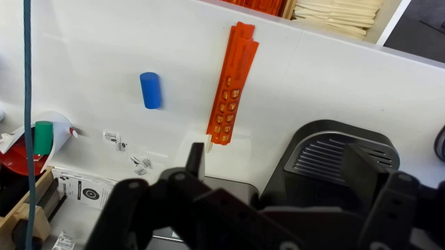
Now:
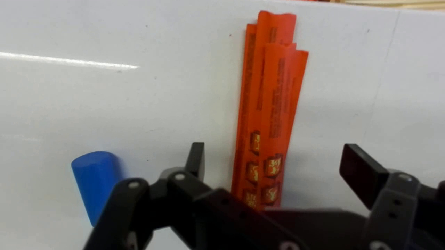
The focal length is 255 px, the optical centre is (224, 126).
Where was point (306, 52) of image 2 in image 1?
[258, 42]
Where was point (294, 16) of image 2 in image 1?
[253, 25]
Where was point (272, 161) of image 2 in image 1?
[234, 91]
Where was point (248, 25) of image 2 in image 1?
[232, 26]
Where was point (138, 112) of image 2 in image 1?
[173, 56]
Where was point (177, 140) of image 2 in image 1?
[191, 73]
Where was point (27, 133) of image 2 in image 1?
[114, 57]
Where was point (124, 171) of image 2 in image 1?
[162, 84]
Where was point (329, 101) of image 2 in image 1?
[266, 66]
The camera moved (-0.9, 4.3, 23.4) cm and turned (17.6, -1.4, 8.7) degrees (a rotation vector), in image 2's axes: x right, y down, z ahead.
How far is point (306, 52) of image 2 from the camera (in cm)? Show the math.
Same point in image 1: (258, 42)
Lens distortion: small
With the camera's turn undone = (258, 42) rotated by (-17.6, 1.4, -8.7) degrees = (256, 118)
Shift in y = 118 − 52 = 66 px
Pixels from centre = 118 − 126 = -8 px
Depth = (focal length × move down − pixels from centre × move ahead) / shift = (255 × 4.3 − (-8) × 23.4) / 66 = (1096.5 − (-187.2)) / 66 = 1283.7 / 66 = 19.4 cm
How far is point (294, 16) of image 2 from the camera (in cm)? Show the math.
Same point in image 1: (253, 25)
Lens distortion: small
With the camera's turn undone = (253, 25) rotated by (-17.6, 1.4, -8.7) degrees = (248, 104)
Shift in y = 104 − 16 = 88 px
Pixels from centre = 104 − 126 = -22 px
Depth = (focal length × move down − pixels from centre × move ahead) / shift = (255 × 4.3 − (-22) × 23.4) / 88 = (1096.5 − (-514.8)) / 88 = 1611.3 / 88 = 18.3 cm
